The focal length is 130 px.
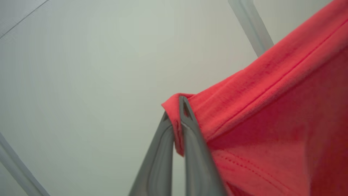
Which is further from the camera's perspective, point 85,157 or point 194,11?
point 85,157

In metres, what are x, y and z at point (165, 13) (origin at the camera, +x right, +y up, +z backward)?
(-0.026, 0.263, -0.429)

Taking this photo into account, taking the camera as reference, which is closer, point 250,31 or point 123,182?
point 250,31

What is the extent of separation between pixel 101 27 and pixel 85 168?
1.664 ft

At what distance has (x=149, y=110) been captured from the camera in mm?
464

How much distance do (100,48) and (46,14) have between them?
22.0cm

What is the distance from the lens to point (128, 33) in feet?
1.426

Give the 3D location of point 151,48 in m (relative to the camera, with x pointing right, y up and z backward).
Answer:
(-0.076, 0.152, -0.442)

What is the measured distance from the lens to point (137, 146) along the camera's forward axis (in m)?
0.477

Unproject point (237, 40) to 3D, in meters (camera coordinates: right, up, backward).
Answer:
(0.213, 0.179, -0.441)

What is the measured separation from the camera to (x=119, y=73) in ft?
1.478

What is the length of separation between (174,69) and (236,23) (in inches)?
10.14

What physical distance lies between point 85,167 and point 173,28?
59.3 cm

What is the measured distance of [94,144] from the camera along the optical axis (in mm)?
471

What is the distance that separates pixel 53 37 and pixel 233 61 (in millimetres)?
613

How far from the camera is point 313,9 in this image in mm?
421

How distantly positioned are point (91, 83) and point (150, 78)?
0.672 ft

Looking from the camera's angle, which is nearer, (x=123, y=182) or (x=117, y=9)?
(x=117, y=9)

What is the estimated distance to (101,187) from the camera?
49.1cm

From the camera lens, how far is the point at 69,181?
0.485 meters

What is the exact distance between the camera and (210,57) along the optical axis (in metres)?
0.445
